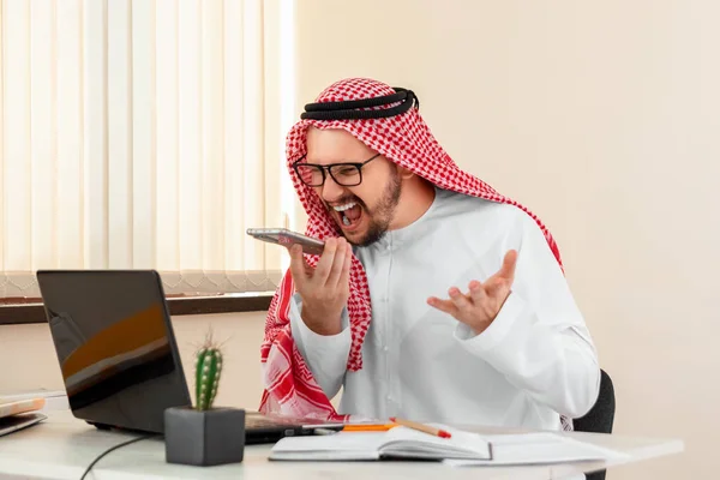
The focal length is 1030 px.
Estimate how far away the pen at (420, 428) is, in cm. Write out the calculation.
Edge pixels: (389, 418), (451, 436)
Physical size across the line of sight ≈ 9.1 cm
Apparent size = √((451 − 389)² + (436 − 418)²) = 65 px
Distance from the camera = focal length × physical size ÷ apparent size = 1030 × 9.1 ÷ 65 = 144.2 cm
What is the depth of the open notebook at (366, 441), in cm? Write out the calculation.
Edge pixels: (275, 444), (490, 444)
Physical size across the line of sight ≈ 28.4 cm
Apparent size = 490 − 275 = 215 px
Distance from the camera = focal length × physical size ÷ apparent size = 1030 × 28.4 ÷ 215 = 136.1 cm
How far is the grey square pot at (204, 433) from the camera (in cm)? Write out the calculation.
Edge pixels: (164, 437), (245, 437)
Physical size across the line of sight ≈ 10.3 cm
Apparent size = 245 − 164 = 81 px
Distance from the camera = focal length × physical size ÷ apparent size = 1030 × 10.3 ÷ 81 = 131.0 cm
